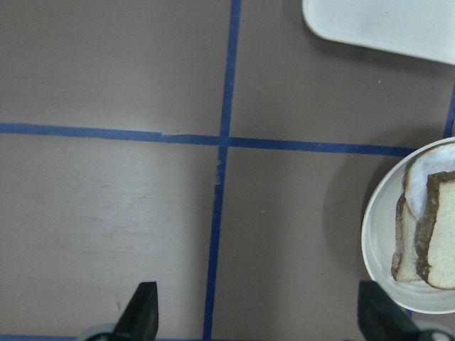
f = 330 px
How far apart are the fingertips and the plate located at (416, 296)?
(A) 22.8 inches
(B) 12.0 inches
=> (B) 12.0 inches
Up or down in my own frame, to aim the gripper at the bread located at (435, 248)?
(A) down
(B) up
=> (A) down
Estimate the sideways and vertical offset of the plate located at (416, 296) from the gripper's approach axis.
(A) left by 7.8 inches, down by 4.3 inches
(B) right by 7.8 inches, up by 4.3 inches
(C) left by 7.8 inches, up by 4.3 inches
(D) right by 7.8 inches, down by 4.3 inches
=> (D) right by 7.8 inches, down by 4.3 inches
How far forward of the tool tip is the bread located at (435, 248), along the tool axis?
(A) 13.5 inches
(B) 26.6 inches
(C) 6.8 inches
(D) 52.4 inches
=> (C) 6.8 inches
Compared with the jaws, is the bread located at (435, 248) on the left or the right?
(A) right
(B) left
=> (A) right
